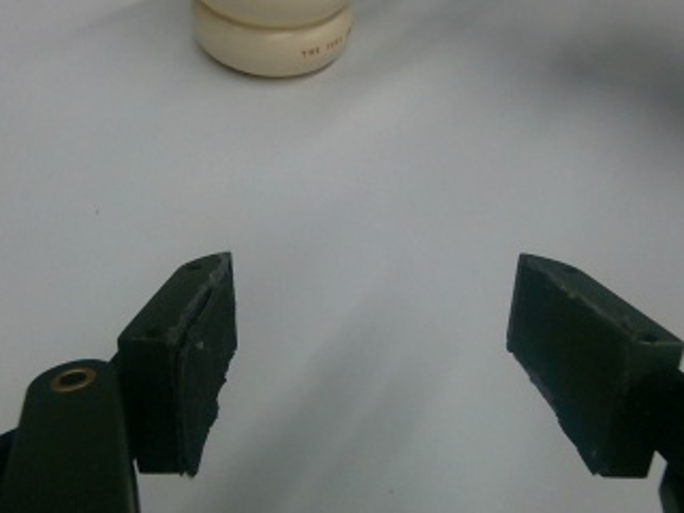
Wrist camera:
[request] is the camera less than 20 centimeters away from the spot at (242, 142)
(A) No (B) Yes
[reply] A
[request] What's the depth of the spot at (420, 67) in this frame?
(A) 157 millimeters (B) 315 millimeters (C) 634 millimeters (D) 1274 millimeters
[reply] B
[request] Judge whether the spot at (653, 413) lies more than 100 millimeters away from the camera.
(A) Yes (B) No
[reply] B
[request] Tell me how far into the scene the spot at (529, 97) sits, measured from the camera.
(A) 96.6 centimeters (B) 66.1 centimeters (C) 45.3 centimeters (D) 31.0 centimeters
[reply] D
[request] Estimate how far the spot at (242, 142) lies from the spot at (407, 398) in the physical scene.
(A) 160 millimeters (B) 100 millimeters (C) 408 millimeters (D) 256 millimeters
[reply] A
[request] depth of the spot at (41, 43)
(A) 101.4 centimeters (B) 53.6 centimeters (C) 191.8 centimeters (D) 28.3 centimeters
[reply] D
